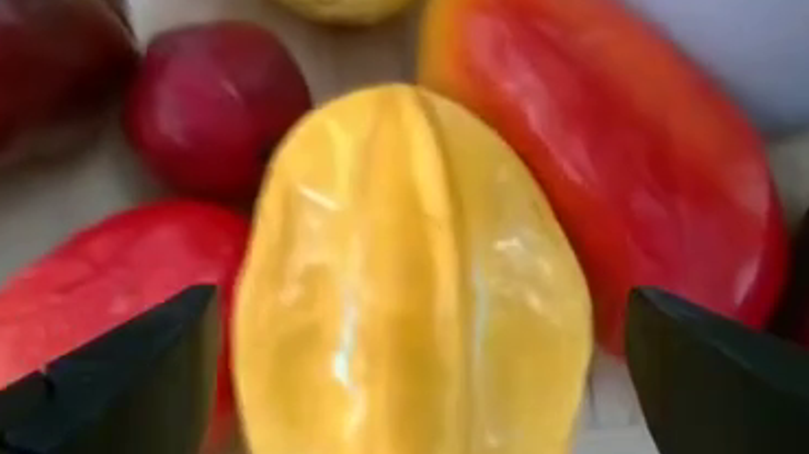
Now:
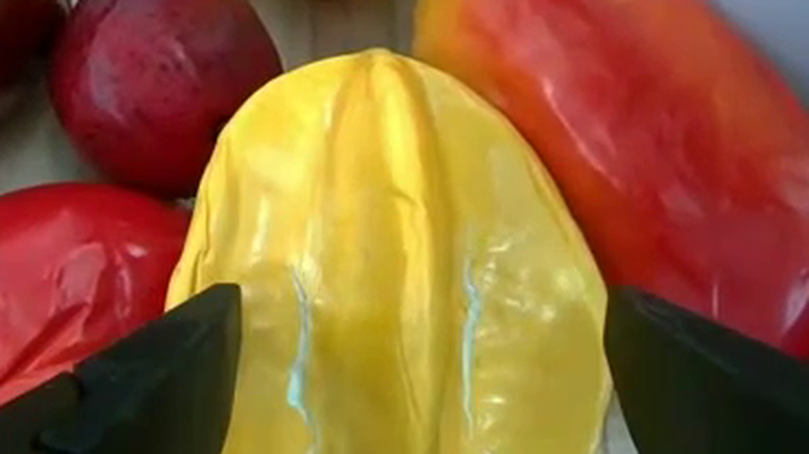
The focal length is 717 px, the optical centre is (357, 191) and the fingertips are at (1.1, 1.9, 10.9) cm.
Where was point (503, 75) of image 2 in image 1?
[496, 104]
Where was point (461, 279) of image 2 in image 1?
[473, 277]
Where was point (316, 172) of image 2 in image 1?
[356, 191]
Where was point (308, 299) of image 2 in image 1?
[350, 296]
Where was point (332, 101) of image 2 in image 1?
[366, 132]
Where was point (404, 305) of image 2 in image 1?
[433, 301]
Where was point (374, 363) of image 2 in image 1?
[403, 343]
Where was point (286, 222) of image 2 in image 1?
[331, 233]
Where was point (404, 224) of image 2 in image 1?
[430, 235]
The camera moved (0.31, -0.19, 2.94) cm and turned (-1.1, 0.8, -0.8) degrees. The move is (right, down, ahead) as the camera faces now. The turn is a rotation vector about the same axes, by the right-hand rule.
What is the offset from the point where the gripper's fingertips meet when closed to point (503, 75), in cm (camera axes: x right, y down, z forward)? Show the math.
Match in image 1: (496, 104)
Lens distortion: small, but there's too little parallax to triangulate reliably
Estimated depth ≈ 13.5 cm
Right of the camera = (x − centre x) × depth / focal length = (503 − 357) × 13.5 / 717 = 2.7 cm
Down from the camera = (y − centre y) × depth / focal length = (75 − 191) × 13.5 / 717 = -2.2 cm
From the fingertips = (right, down, depth) − fingertips = (2.7, -2.2, 13.5) − (1.1, 1.9, 10.9) = (1.6, -4.1, 2.6) cm
Is that point where the fingertips would close? no
